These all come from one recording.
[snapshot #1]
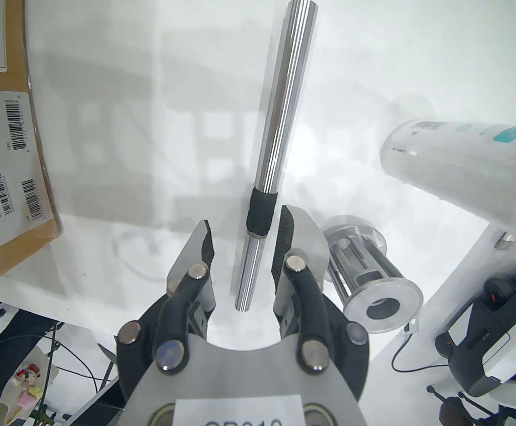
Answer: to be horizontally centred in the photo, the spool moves left.
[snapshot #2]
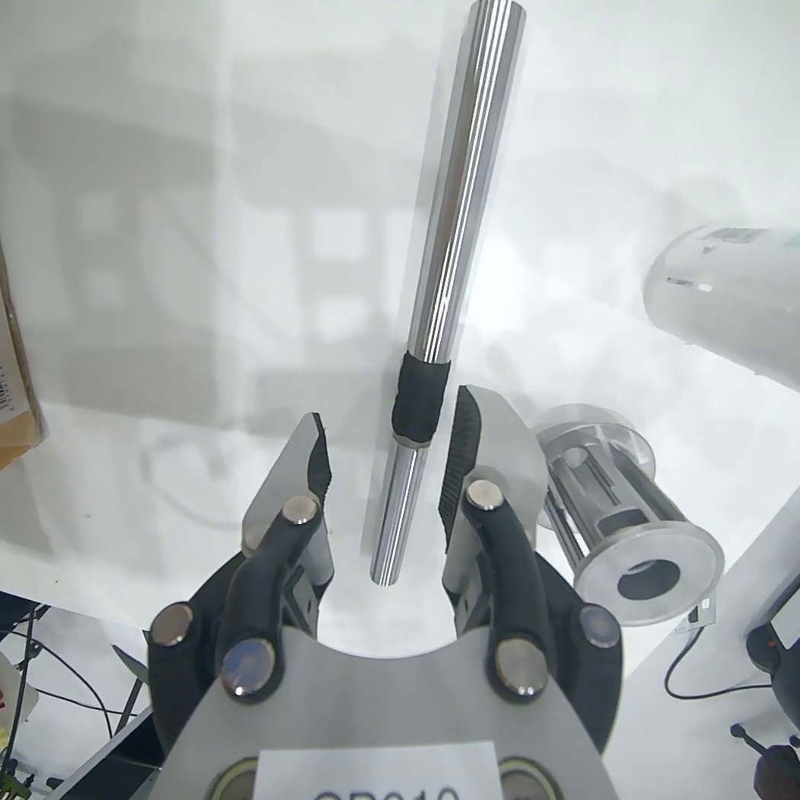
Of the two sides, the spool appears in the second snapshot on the right.
